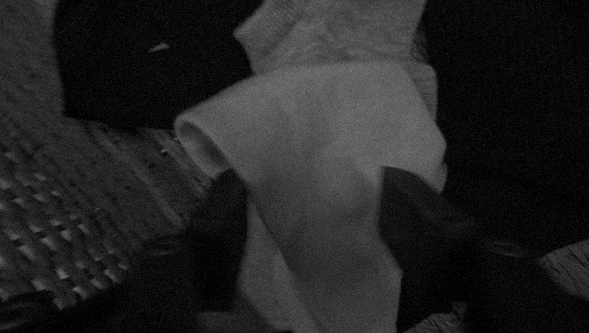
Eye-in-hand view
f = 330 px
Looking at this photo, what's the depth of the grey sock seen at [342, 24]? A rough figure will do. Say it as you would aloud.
five inches

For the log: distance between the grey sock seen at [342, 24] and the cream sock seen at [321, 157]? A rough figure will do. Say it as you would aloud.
two inches

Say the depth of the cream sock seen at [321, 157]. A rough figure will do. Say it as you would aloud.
four inches

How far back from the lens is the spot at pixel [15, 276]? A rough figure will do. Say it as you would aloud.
four inches

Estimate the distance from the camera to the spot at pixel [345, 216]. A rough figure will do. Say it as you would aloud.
five inches

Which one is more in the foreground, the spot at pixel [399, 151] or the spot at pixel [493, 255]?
the spot at pixel [493, 255]

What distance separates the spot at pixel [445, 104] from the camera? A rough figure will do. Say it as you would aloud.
five inches

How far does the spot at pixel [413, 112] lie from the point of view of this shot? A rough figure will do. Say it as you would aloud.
five inches

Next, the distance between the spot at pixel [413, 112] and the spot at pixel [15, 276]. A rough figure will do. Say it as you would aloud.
six inches

